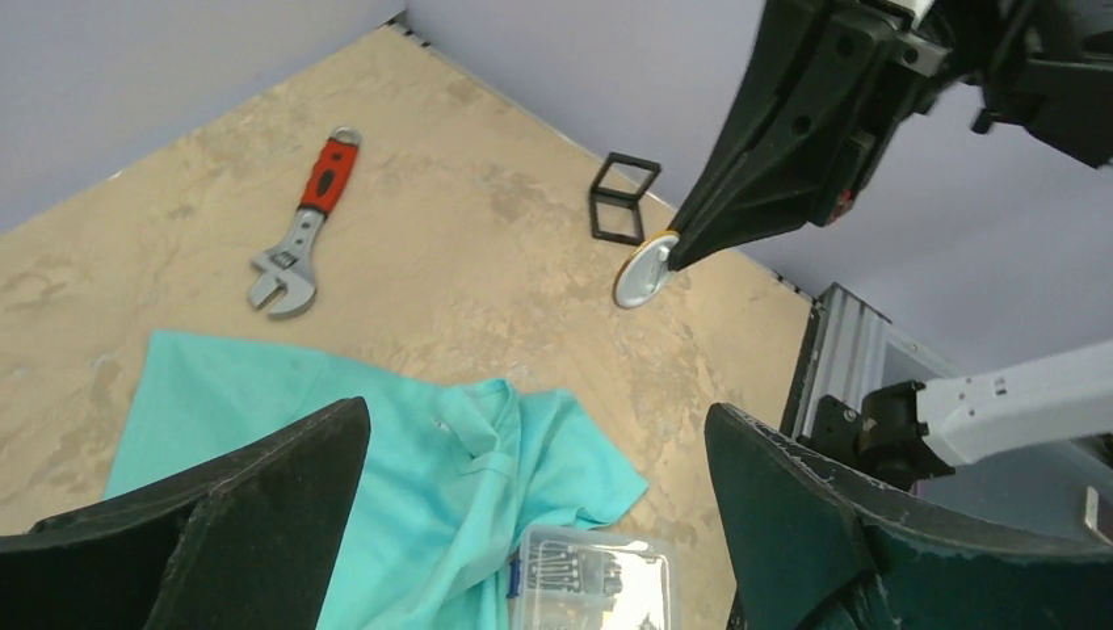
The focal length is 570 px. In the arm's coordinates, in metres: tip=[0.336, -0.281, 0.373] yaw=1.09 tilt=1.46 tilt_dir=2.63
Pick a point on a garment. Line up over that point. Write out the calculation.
Garment: at (492, 458)
Where the gripper would land: (417, 596)
Offset right in the image ≈ 0.040 m
Offset up in the image ≈ 0.094 m
Image right, in the arm's axes = (cos(yaw), sin(yaw)) = (cos(1.09), sin(1.09)) = (0.462, 0.887)
Image up, in the arm's axes = (-sin(yaw), cos(yaw)) = (-0.887, 0.462)
Move = offset right × image right + offset up × image up = 0.040 × (0.462, 0.887) + 0.094 × (-0.887, 0.462) = (-0.065, 0.079) m
Goal = tip + move = (0.336, -0.281) + (-0.065, 0.079) = (0.271, -0.202) m
Distance to move = √((-0.065)² + 0.079²) = 0.102 m
Already lined up (within 0.02 m)? 0.102 ≥ 0.02, so no
